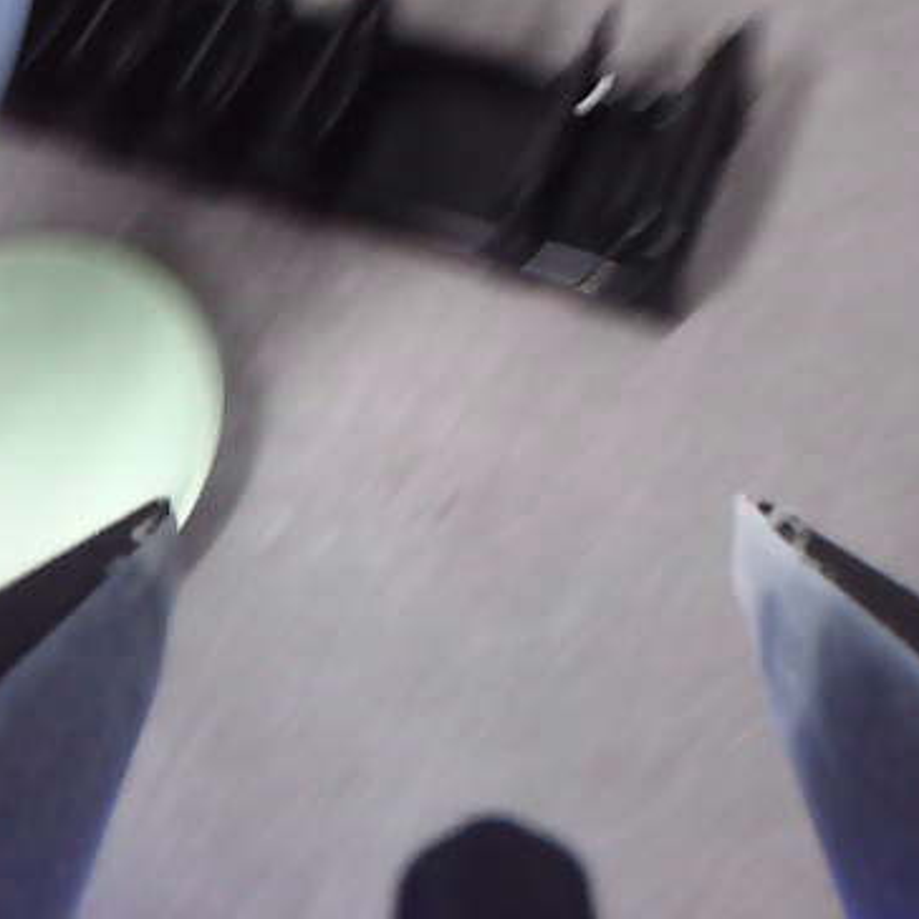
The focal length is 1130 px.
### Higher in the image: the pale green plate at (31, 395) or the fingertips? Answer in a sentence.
In the image, the pale green plate at (31, 395) appears higher than the fingertips.

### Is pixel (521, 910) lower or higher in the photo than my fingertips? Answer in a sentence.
In the photo, pixel (521, 910) appears lower than the fingertips.

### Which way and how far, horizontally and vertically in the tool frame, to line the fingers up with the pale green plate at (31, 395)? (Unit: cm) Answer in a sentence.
Aligning the claw with the pale green plate at (31, 395) in the gripper frame takes 20.8 centimeters left and 15.7 centimeters down.

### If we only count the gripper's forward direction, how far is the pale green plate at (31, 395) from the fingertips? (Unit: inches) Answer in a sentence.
Projected onto the approach axis, the distance from the fingertips to the pale green plate at (31, 395) comes to 14.4 inches.

